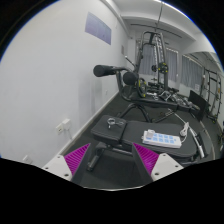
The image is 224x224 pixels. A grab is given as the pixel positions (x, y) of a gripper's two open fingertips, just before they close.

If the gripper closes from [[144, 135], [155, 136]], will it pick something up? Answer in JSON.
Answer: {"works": true}

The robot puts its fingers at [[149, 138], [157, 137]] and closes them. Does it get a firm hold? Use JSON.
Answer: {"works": false, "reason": "slips"}

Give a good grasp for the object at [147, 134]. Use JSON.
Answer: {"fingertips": [[144, 135], [155, 135]]}

